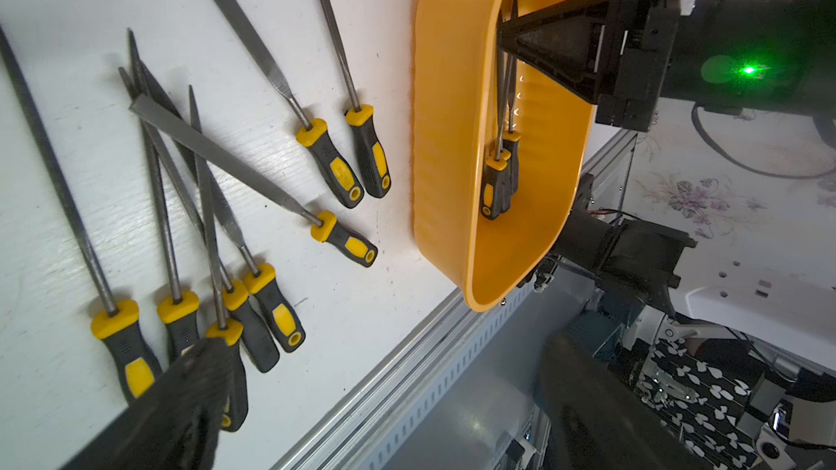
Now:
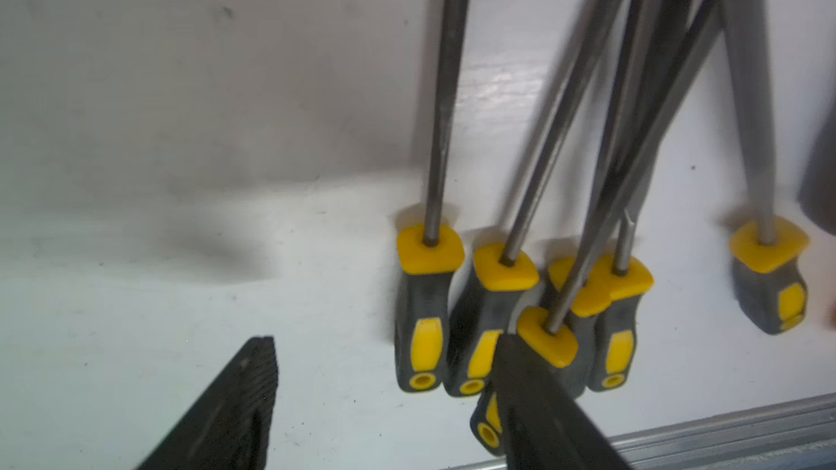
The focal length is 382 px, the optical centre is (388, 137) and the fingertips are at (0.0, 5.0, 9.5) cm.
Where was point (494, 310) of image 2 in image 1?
[181, 333]
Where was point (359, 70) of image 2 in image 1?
[15, 240]
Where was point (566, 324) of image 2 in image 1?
[233, 318]
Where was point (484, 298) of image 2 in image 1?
[170, 329]
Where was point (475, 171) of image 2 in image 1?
[131, 261]
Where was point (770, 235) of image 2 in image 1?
[317, 221]
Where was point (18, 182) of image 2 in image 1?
out of view
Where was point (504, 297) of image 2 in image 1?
[183, 322]
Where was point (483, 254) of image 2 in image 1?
[163, 304]
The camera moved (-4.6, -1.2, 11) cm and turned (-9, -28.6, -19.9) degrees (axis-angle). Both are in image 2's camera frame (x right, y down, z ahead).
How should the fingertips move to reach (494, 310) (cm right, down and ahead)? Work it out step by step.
Match in image 1: (181, 333)
Lens distortion: small
With the camera's turn undone = (181, 333) rotated by (9, 28.6, 19.9) degrees = (357, 205)
Disparity in x = 357 - 494 = -137 px
Pixels from centre = 357 - 388 = -31 px
Depth = (focal length * move right - pixels from centre * move ahead) / disparity = (382 * (-4.6) - (-31) * 11) / (-137) = (-1757.2 - (-341)) / (-137) = -1416.2 / (-137) = 10.3 cm
Right of the camera: about 2.9 cm
Down from the camera: about 4.4 cm
Offset = (right, down, depth) - fingertips = (2.9, 4.4, 10.3) - (0.0, 5.0, 9.5) = (2.9, -0.6, 0.8) cm
Between the fingers? maybe
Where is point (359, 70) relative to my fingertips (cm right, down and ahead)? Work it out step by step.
Match in image 1: (15, 240)
Lens distortion: small
With the camera's turn undone = (15, 240) rotated by (9, 28.6, 19.9) degrees = (280, 90)
Disparity in x = 280 - 359 = -79 px
Pixels from centre = 280 - 388 = -108 px
Depth = (focal length * move right - pixels from centre * move ahead) / disparity = (382 * (-4.6) - (-108) * 11) / (-79) = (-1757.2 - (-1188)) / (-79) = -569.2 / (-79) = 7.2 cm
Right of the camera = (x - centre x) * depth / focal length = (359 - 388) * 7.2 / 382 = -0.5 cm
Down from the camera = (y - centre y) * depth / focal length = (70 - 137) * 7.2 / 382 = -1.3 cm
Offset = (right, down, depth) - fingertips = (-0.5, -1.3, 7.2) - (0.0, 5.0, 9.5) = (-0.5, -6.3, -2.3) cm
Between the fingers? no
